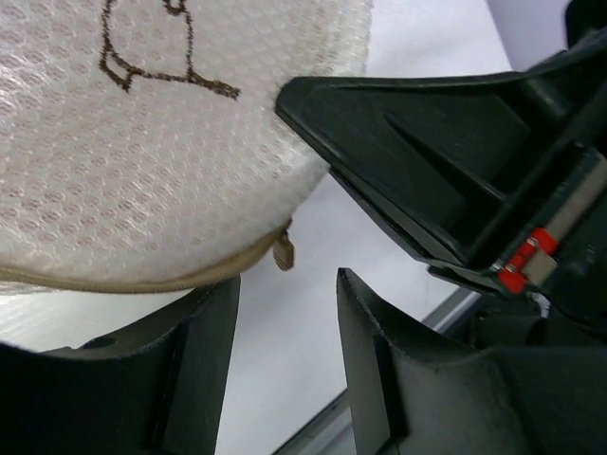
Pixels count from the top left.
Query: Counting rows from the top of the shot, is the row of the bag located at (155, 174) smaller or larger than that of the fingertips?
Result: smaller
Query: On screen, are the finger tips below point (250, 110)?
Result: yes
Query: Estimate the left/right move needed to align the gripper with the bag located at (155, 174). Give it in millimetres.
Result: left: 35
